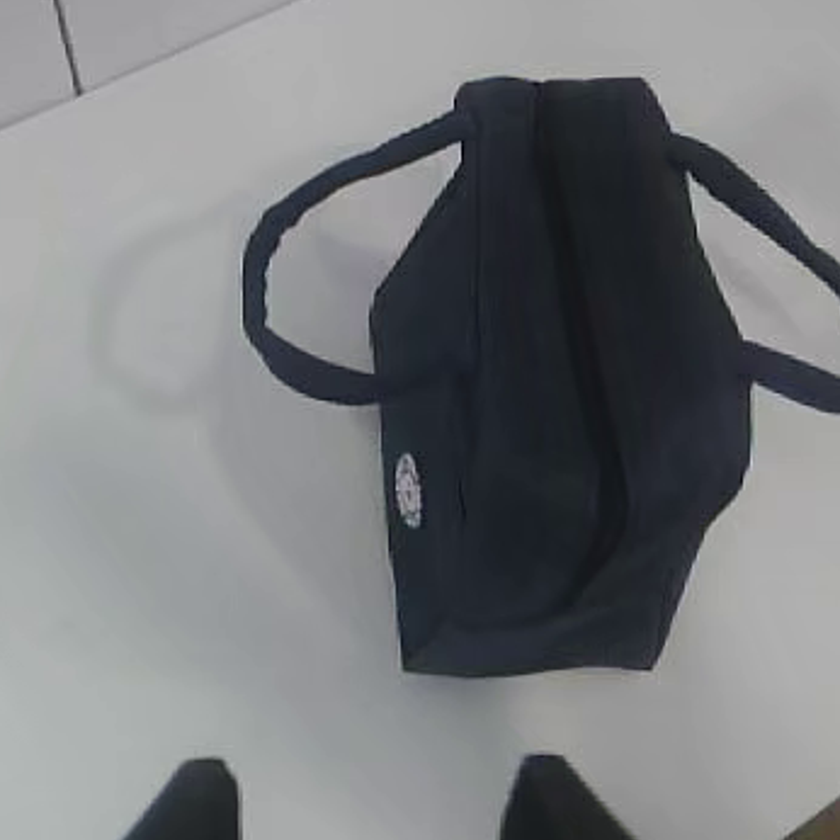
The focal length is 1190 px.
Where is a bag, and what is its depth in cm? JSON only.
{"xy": [569, 372], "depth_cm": 42.6}
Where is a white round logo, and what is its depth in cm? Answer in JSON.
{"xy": [406, 472], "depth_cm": 53.6}
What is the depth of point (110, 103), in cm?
70.3
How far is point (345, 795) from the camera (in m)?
0.529
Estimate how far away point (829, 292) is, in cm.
65.4
